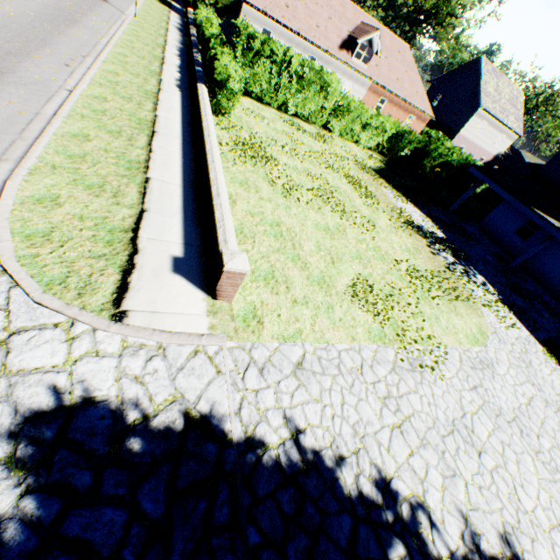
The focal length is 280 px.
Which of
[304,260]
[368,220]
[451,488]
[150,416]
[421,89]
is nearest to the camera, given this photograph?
[150,416]

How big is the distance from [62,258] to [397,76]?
132 feet

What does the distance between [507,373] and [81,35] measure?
19644 millimetres

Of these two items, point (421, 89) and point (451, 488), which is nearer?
point (451, 488)

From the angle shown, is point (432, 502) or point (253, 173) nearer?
point (432, 502)

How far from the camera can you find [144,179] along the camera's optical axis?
6582mm

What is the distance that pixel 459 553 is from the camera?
404 cm

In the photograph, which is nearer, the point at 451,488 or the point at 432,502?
the point at 432,502

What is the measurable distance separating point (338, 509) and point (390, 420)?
1.91m

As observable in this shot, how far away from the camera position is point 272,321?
215 inches

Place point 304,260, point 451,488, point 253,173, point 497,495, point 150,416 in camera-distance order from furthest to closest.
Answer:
1. point 253,173
2. point 304,260
3. point 497,495
4. point 451,488
5. point 150,416

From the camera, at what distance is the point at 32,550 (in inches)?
95.2

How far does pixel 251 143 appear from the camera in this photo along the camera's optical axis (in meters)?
11.4

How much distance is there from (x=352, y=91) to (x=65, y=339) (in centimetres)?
3662

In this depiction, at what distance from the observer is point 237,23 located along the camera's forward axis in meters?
13.8

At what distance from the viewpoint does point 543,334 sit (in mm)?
11242

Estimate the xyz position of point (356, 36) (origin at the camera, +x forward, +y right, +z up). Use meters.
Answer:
(28.03, 7.66, 24.40)

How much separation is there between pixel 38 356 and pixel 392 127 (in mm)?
23479

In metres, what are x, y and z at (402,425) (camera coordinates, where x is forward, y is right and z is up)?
(5.14, 2.26, -2.67)

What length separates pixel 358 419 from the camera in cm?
481

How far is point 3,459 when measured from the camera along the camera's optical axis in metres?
2.71

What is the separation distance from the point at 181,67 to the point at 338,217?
11.7 m

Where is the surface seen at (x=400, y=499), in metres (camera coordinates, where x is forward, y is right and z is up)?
(4.19, 1.80, -3.28)
